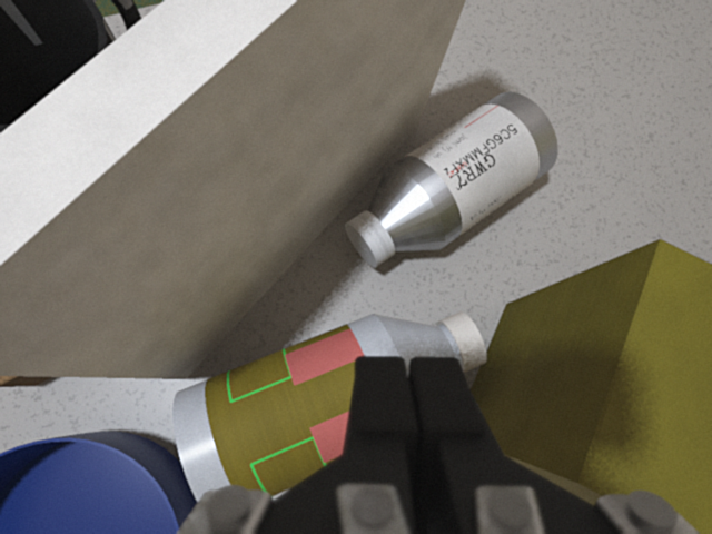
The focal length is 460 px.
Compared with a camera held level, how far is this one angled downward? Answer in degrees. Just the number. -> 75
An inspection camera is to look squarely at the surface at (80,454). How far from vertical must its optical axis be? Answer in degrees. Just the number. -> 0
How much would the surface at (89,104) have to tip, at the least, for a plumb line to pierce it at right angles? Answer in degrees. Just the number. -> 0
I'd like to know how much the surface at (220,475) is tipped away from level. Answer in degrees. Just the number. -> 20
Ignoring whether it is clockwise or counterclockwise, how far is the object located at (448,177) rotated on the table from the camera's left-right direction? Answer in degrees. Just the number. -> 36
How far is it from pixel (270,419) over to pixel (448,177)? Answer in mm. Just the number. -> 150
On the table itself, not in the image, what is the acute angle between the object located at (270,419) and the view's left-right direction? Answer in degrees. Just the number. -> 22
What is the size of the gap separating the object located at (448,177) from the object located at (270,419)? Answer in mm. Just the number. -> 28
